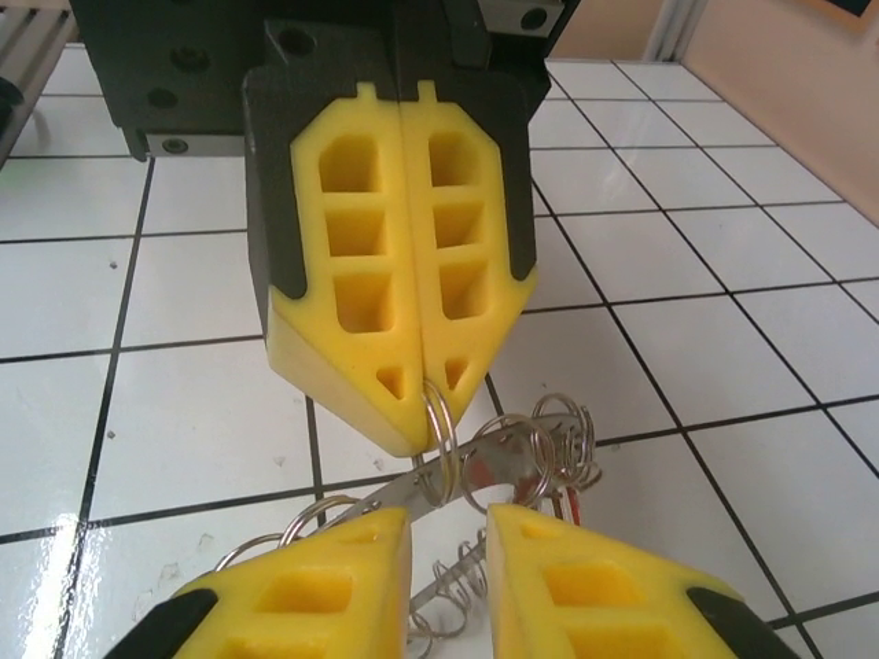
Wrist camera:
In the left-right direction, the white tile at x=194, y=288 is displaced from the claw by 15.2 cm to the left.
In the gripper's forward direction, the gap from the tips to the white tile at x=194, y=288 measures 23.9 cm.
